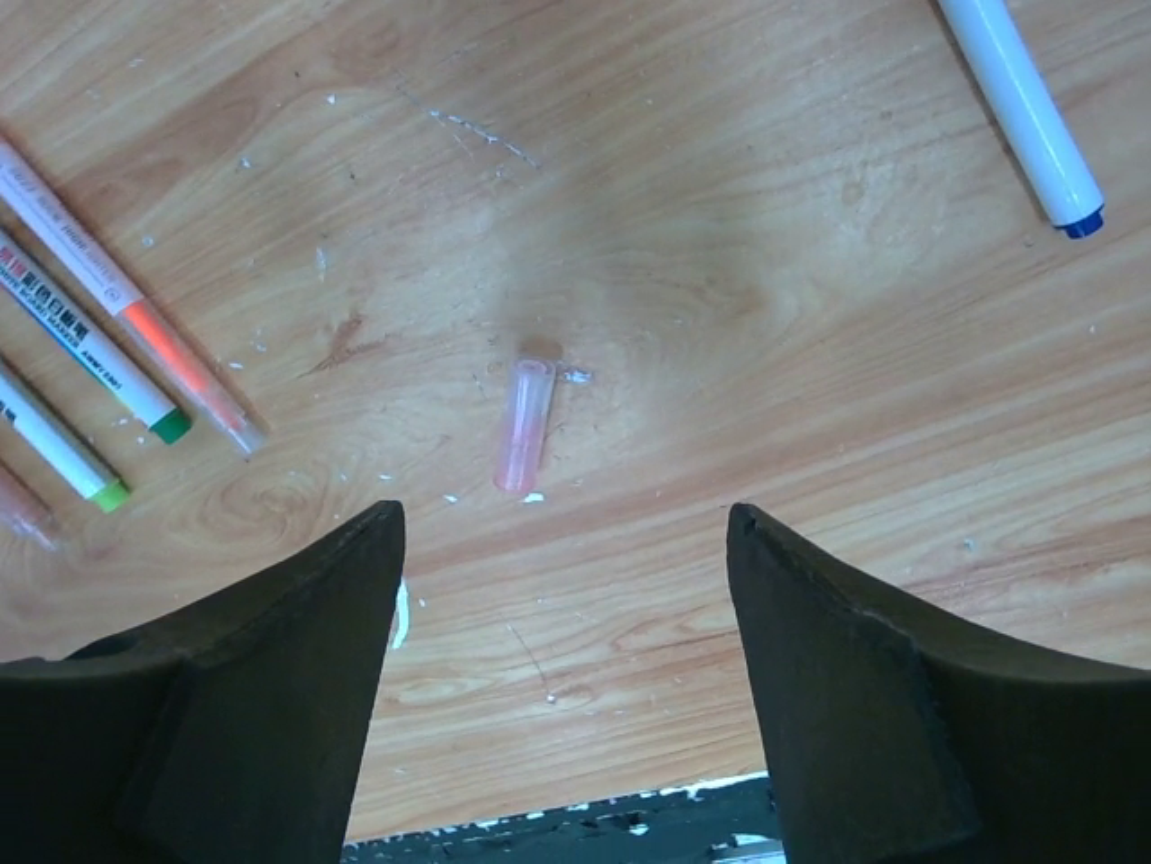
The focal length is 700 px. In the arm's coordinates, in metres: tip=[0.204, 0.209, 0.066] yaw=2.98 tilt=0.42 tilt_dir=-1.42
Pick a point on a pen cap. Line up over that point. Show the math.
Pen cap: at (533, 377)
Where the gripper would land: (574, 409)
Error right in the image: about -0.012 m
Error up in the image: about 0.009 m
Image right, in the arm's axes = (cos(yaw), sin(yaw)) = (cos(2.98), sin(2.98)) = (-0.987, 0.161)
Image up, in the arm's axes = (-sin(yaw), cos(yaw)) = (-0.161, -0.987)
Move = error right * image right + error up * image up = -0.012 * (-0.987, 0.161) + 0.009 * (-0.161, -0.987) = (0.010, -0.011) m
New position = tip + move = (0.204, 0.209) + (0.010, -0.011) = (0.214, 0.198) m
Distance to move = sqrt(0.010^2 + (-0.011)^2) = 0.015 m
Lined up to begin with (within 0.02 m)? 0.015 < 0.02, so yes
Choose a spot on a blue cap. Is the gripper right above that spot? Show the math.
Blue cap: at (1081, 229)
Where the gripper would land: (574, 409)
Error right in the image: about 0.114 m
Error up in the image: about 0.055 m
Image right, in the arm's axes = (cos(yaw), sin(yaw)) = (cos(2.98), sin(2.98)) = (-0.987, 0.161)
Image up, in the arm's axes = (-sin(yaw), cos(yaw)) = (-0.161, -0.987)
Move = error right * image right + error up * image up = 0.114 * (-0.987, 0.161) + 0.055 * (-0.161, -0.987) = (-0.121, -0.036) m
New position = tip + move = (0.204, 0.209) + (-0.121, -0.036) = (0.083, 0.173) m
Distance to move = sqrt((-0.121)^2 + (-0.036)^2) = 0.126 m
Lined up (within 0.02 m)? 0.126 >= 0.02, so no
